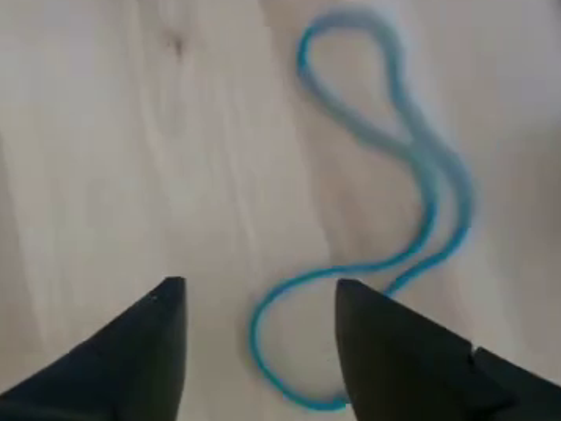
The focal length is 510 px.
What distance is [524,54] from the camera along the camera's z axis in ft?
0.569

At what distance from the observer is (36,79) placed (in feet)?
0.526

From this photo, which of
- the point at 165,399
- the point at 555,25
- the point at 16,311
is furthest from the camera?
the point at 555,25

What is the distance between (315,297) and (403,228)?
0.034 meters

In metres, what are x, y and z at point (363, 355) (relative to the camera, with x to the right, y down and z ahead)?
(0.014, 0.025, 0.092)

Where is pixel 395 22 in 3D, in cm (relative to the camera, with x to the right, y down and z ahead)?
(3.6, -6.1, 17.2)

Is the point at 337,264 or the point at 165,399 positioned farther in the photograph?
the point at 337,264

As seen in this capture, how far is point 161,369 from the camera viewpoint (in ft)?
0.244

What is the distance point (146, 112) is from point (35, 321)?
0.076 meters

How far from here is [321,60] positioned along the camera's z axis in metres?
0.168

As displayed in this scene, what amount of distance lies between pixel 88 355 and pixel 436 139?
0.132 meters

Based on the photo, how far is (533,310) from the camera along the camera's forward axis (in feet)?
0.532

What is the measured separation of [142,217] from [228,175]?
0.030 metres

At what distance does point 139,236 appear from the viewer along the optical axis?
0.156 meters

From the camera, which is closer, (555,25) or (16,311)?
(16,311)

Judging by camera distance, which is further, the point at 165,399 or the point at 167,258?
the point at 167,258

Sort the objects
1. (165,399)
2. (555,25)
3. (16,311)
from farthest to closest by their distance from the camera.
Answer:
(555,25) > (16,311) > (165,399)

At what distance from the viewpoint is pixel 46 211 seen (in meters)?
0.154

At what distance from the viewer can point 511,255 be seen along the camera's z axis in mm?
164

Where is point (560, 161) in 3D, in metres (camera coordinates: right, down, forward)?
(0.084, -0.015, 0.169)

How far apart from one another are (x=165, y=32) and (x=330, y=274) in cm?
9.5

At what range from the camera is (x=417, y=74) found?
6.69 inches
